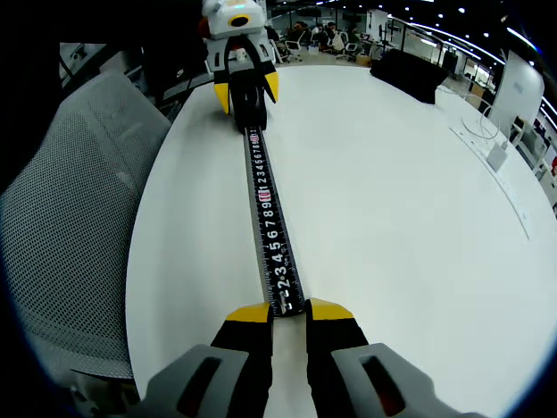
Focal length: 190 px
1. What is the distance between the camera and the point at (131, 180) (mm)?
about 225mm
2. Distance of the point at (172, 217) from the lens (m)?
about 0.180m
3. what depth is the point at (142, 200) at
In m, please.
about 0.202m
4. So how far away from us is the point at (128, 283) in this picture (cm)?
about 13.7cm
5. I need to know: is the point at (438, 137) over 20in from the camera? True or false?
false
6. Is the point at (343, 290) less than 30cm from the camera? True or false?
true
